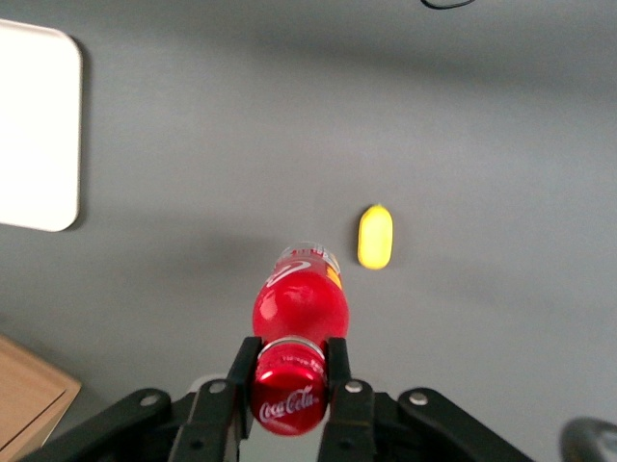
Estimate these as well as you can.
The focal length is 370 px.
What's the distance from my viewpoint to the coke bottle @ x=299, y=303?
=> 17.5 centimetres
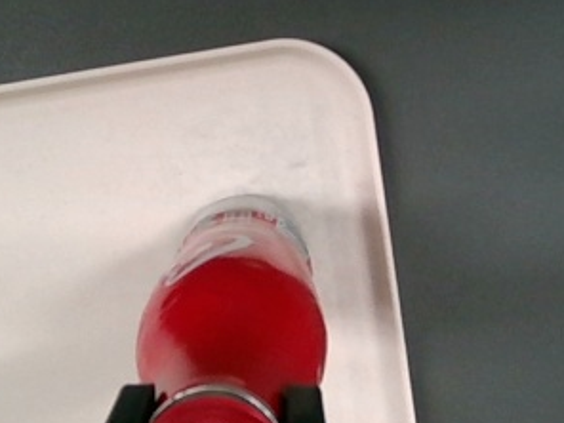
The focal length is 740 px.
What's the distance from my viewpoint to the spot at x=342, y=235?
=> 30.0 centimetres
